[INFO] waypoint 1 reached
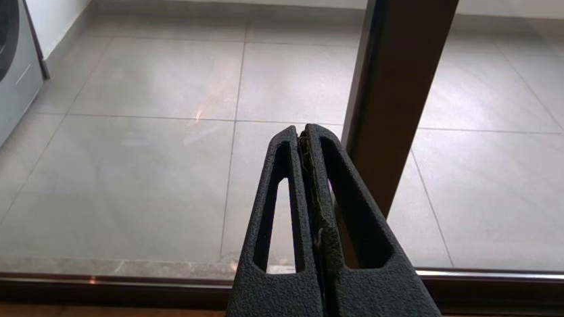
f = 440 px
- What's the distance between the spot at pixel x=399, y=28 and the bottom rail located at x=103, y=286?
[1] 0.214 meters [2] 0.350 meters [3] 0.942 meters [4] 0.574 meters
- 3
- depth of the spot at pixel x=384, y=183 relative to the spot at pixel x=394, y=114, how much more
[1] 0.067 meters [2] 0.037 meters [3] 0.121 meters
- 3
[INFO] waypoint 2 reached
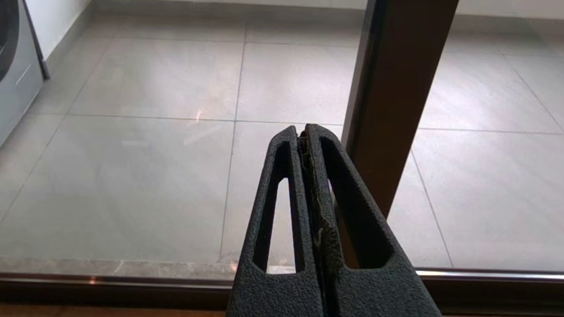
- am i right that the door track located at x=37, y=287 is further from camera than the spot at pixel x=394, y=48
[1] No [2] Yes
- 2
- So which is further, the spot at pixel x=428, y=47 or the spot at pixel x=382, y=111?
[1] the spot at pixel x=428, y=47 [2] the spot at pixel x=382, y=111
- 2
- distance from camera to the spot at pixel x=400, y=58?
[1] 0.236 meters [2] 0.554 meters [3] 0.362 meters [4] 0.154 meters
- 2
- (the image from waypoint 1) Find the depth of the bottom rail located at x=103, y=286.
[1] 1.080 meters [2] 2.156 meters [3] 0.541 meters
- 1
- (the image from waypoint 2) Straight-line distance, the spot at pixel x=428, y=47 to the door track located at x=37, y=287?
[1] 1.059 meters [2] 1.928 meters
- 1
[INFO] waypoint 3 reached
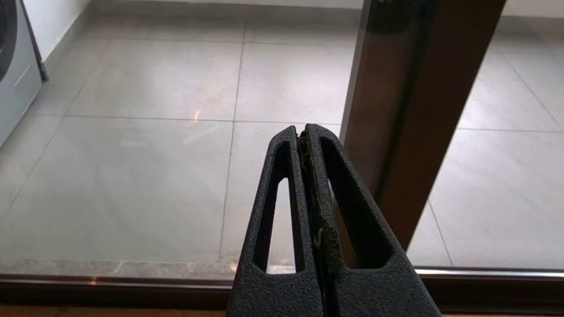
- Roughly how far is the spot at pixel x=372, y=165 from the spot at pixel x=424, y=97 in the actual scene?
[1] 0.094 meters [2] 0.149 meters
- 2
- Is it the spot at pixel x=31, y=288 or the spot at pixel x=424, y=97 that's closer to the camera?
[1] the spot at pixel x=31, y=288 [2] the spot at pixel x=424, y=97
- 2
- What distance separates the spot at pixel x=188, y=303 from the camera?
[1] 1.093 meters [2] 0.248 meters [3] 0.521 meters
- 1
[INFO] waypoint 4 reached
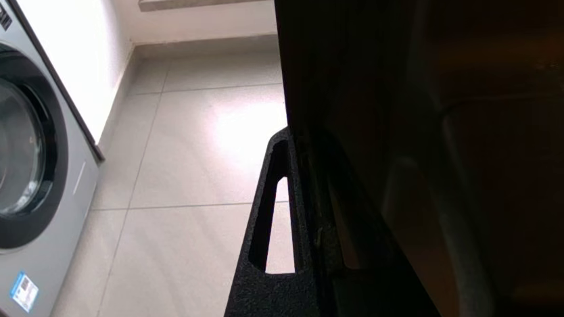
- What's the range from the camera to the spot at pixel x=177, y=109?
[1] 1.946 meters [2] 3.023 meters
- 1
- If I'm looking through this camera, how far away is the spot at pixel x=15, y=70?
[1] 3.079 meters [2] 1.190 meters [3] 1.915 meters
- 2
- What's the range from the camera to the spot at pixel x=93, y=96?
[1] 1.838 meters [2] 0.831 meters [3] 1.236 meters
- 1
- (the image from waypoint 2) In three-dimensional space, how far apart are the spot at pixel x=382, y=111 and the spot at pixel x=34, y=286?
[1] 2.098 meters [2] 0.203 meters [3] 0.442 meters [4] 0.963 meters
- 4
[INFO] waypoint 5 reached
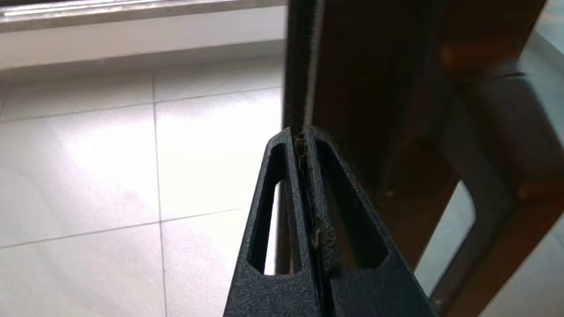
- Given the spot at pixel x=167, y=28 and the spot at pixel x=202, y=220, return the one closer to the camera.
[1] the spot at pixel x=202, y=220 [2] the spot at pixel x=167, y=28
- 1
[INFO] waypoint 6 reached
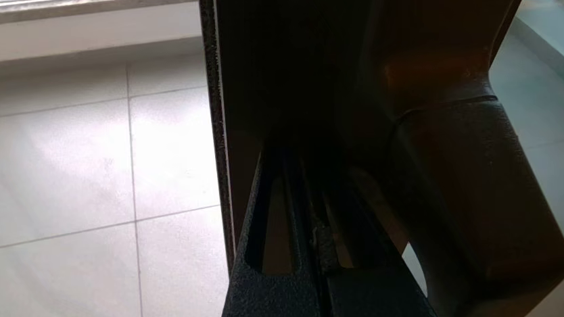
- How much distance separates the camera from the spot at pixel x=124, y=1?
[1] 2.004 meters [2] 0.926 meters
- 1
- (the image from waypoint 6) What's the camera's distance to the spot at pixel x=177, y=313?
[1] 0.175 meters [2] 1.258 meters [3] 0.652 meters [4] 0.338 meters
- 2
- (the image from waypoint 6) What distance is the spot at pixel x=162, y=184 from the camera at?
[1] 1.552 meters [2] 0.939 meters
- 1
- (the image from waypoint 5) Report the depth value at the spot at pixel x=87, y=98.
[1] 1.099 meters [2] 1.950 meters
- 2
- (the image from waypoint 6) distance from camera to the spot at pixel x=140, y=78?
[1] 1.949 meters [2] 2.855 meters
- 1
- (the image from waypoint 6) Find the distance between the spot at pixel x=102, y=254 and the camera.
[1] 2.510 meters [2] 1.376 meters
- 2
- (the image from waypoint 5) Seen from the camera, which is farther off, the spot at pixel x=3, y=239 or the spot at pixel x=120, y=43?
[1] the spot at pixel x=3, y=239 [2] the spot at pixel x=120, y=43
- 2
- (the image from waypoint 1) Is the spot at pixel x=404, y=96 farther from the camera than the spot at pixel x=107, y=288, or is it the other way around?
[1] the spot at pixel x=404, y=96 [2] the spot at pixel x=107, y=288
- 2
